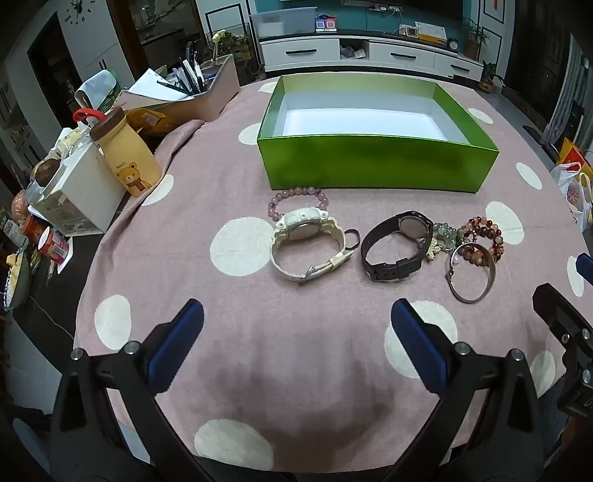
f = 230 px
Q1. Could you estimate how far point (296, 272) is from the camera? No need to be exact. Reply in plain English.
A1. Looking through the camera, point (296, 272) is about 8 in away.

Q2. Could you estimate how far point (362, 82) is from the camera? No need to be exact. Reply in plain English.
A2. Looking through the camera, point (362, 82) is about 12 in away.

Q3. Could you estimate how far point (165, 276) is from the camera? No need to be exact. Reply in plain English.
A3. Looking through the camera, point (165, 276) is about 9 in away.

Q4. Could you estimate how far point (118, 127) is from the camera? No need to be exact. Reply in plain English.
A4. Looking through the camera, point (118, 127) is about 9 in away.

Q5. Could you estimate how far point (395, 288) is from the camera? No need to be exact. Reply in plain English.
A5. Looking through the camera, point (395, 288) is about 7 in away.

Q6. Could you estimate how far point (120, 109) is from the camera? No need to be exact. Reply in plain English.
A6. Looking through the camera, point (120, 109) is about 8 in away.

